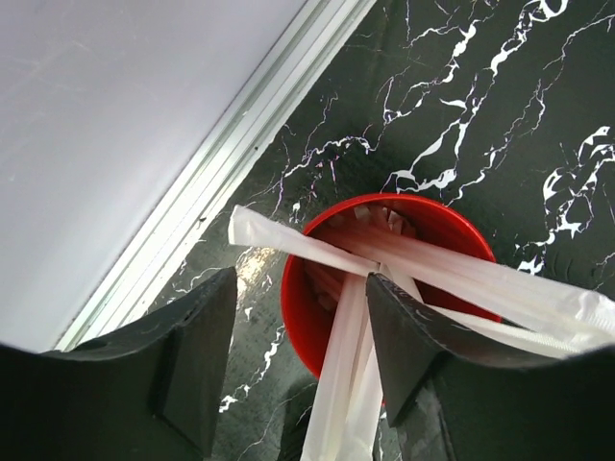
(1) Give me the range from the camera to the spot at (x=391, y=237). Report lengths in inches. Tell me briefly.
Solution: Somewhere near 9.4 inches.
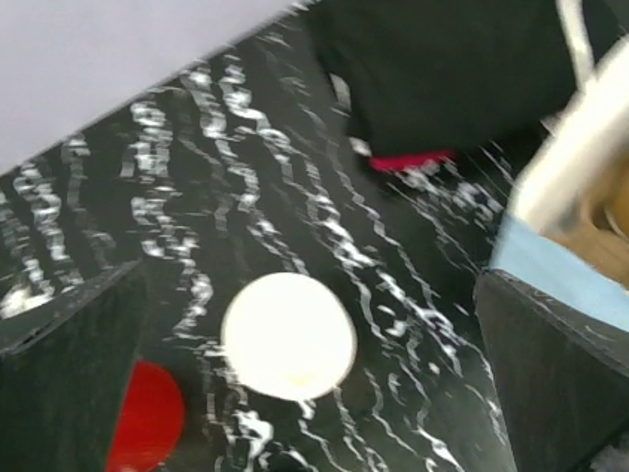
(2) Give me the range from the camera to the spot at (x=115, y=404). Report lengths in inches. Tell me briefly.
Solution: Somewhere near 5.2 inches.
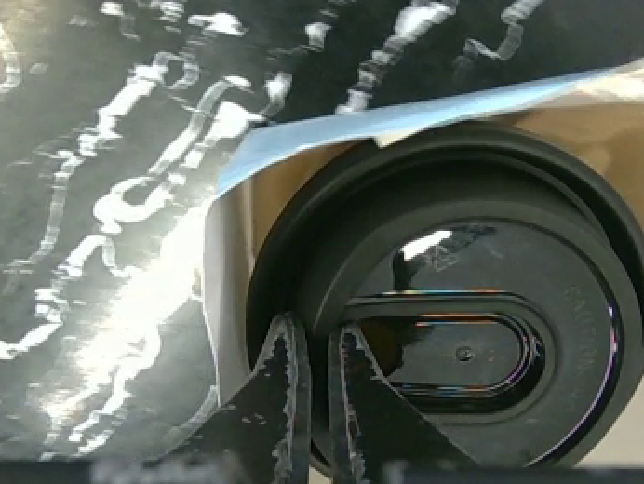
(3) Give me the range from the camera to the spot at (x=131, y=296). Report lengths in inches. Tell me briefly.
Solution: Somewhere near 15.4 inches.
